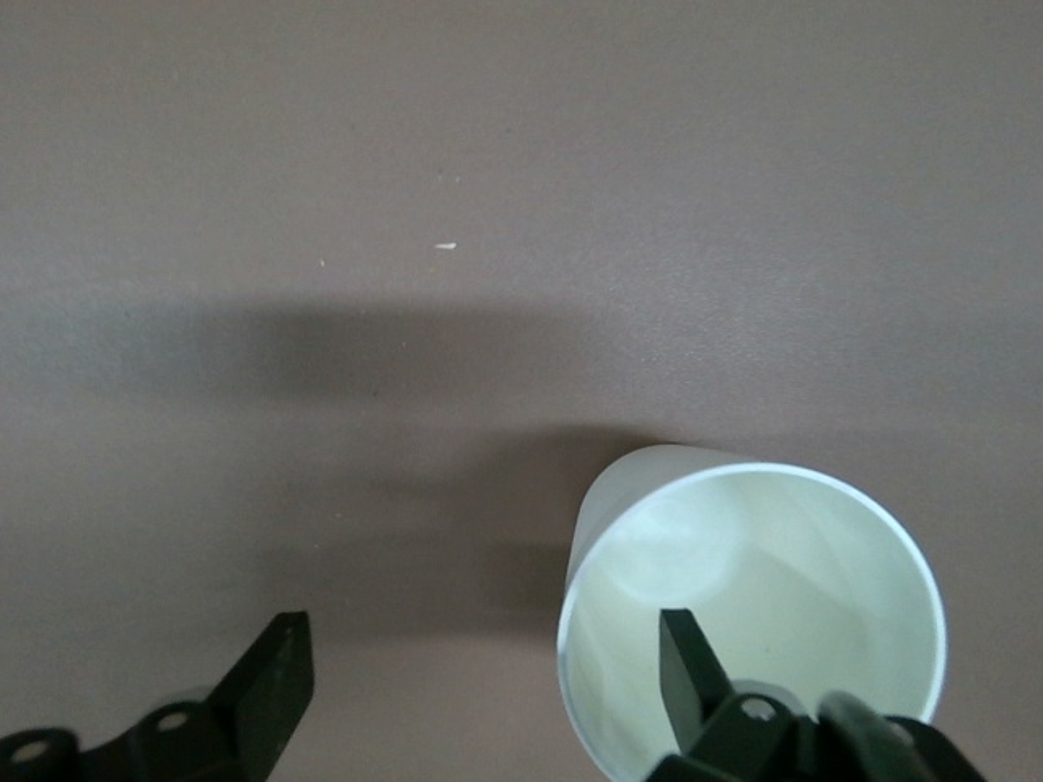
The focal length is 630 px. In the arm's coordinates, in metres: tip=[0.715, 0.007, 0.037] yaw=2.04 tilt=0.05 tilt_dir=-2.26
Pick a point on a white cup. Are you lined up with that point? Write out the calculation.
White cup: pixel (809, 590)
Spot straight below the gripper: (493, 569)
Gap right in the picture ~ 0.085 m
Gap up in the picture ~ 0.006 m (as if seen from straight overhead; perspective puts the point's pixel below the landing spot)
Picture right, in the arm's axes = (cos(yaw), sin(yaw)) = (cos(2.04), sin(2.04)) = (-0.452, 0.892)
Picture up, in the arm's axes = (-sin(yaw), cos(yaw)) = (-0.892, -0.452)
Move = gap right * picture right + gap up * picture up = 0.085 * (-0.452, 0.892) + 0.006 * (-0.892, -0.452) = (-0.044, 0.073) m
Goal = tip + move = (0.715, 0.007) + (-0.044, 0.073) = (0.671, 0.080) m
Length of the move = sqrt((-0.044)**2 + 0.073**2) = 0.085 m
Lined up (within 0.02 m)? 0.085 >= 0.02, so no
